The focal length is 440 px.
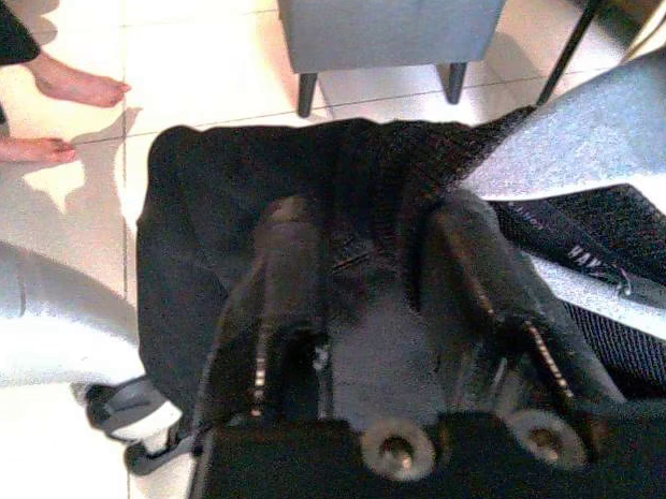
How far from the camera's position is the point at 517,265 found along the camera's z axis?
69 millimetres

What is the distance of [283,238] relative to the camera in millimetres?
77

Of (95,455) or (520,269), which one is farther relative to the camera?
(95,455)

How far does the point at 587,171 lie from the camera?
93mm

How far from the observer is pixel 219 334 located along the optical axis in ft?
0.217

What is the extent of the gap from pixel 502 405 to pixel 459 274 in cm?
2.1

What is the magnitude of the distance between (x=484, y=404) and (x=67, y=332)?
336mm

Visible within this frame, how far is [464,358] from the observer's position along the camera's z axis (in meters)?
0.067

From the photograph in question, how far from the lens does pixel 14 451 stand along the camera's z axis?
0.702 metres

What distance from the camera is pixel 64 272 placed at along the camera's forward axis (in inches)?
12.80

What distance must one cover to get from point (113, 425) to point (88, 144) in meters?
0.788

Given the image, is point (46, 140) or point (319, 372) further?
point (46, 140)

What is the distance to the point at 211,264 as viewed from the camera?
139 mm

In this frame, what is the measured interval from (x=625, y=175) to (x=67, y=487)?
0.852 meters

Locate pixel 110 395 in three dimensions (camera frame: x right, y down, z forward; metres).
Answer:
(-0.209, 0.137, 0.402)

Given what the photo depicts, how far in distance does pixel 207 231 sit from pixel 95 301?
0.864 ft

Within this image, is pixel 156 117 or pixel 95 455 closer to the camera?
pixel 95 455

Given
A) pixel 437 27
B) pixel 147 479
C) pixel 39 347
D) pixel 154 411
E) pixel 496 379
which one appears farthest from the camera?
pixel 437 27

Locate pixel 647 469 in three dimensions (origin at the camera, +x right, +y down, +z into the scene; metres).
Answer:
(0.040, 0.028, 0.055)

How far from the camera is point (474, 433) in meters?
0.062

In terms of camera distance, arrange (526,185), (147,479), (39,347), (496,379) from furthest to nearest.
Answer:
(147,479)
(39,347)
(526,185)
(496,379)

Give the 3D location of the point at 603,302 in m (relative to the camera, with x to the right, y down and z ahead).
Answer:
(0.069, 0.013, 0.108)

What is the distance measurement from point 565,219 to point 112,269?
0.887m
